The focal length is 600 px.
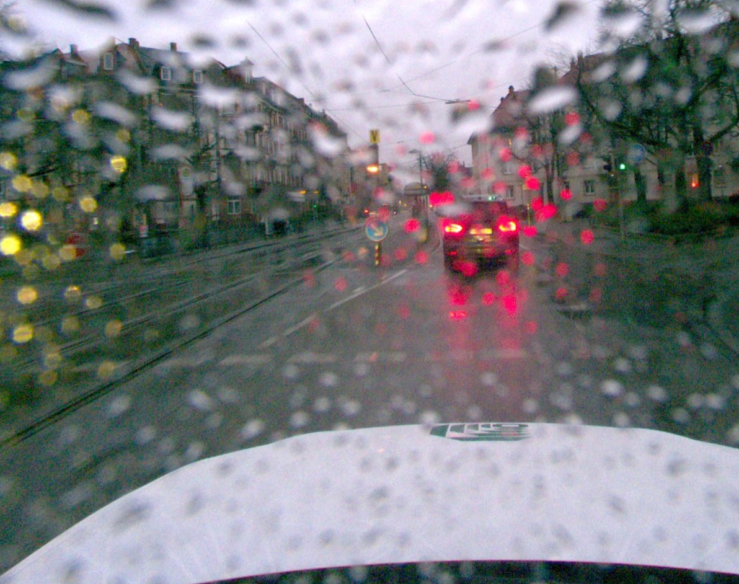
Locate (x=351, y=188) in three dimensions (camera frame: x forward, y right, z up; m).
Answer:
(16.34, -0.42, 2.80)

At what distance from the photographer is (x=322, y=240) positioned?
1639 cm

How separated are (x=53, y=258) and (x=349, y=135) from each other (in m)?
8.17

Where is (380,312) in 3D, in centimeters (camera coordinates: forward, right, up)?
(888, 22, -26)

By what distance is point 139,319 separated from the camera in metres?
17.8

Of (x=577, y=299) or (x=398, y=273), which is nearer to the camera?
(x=577, y=299)

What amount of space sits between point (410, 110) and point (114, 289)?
30.4ft

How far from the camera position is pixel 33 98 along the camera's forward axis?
34115 millimetres

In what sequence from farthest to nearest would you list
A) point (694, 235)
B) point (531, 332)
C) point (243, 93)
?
point (243, 93)
point (694, 235)
point (531, 332)

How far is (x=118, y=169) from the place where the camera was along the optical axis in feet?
57.0

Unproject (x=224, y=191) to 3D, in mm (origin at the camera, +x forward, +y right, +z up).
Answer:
(69591, -15574, 11278)

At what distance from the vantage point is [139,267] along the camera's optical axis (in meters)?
17.8

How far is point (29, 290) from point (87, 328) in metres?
1.63

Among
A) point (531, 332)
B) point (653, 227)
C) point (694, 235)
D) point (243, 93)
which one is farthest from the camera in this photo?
point (243, 93)

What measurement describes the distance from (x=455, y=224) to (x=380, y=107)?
200 inches

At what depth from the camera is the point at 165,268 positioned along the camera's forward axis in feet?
58.9

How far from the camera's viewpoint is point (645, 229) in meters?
21.2

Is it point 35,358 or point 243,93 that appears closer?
point 35,358

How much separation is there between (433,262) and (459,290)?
264 centimetres

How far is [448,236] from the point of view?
53.5 feet

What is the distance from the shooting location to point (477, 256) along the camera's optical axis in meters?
13.4

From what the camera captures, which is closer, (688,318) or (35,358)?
(688,318)

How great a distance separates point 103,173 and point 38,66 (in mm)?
20678
